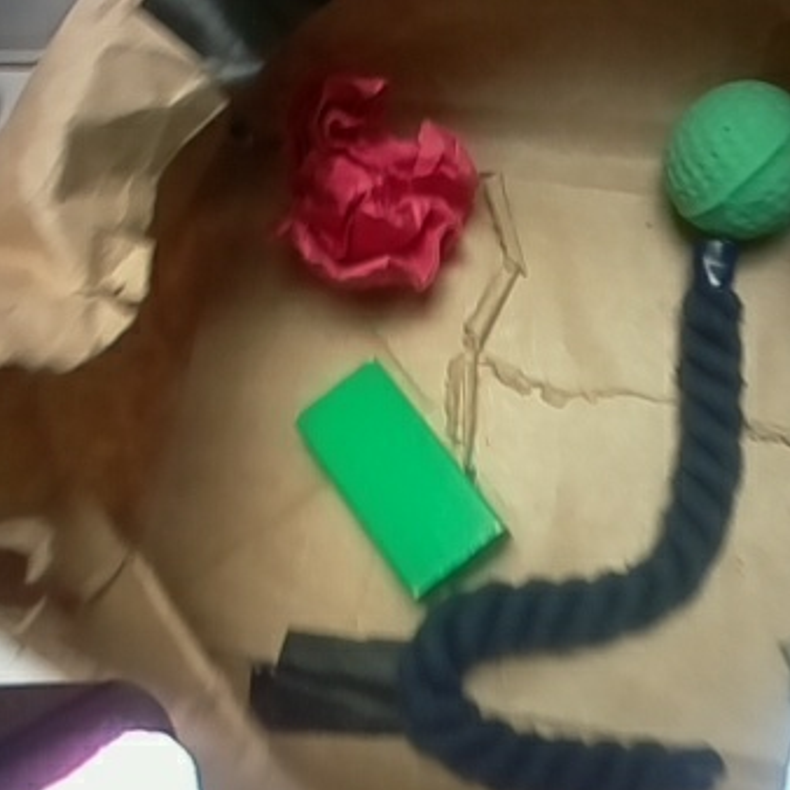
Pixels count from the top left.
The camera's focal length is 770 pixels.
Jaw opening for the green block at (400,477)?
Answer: 2.9 cm
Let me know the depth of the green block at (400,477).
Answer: About 19.7 cm.
